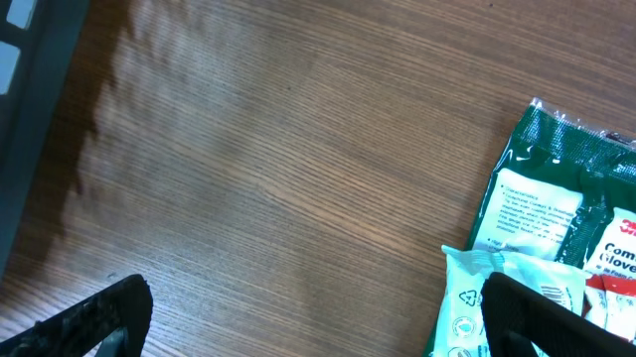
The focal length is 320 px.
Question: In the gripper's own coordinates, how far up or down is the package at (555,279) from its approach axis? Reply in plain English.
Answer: For the arm to point straight at the package at (555,279), its up/down shift in the gripper's own frame is 61 mm down.

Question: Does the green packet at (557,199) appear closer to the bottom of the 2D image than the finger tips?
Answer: No.

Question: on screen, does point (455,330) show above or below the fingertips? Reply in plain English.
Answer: Point (455,330) appears below the fingertips in the photo.

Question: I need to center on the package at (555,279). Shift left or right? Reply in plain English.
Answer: The answer is right.

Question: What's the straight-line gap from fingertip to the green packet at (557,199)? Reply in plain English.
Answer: 184 mm.

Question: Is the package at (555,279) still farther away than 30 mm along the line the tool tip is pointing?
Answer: yes

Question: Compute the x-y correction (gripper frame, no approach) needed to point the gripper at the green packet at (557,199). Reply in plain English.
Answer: Move the gripper 150 mm right and 27 mm down.

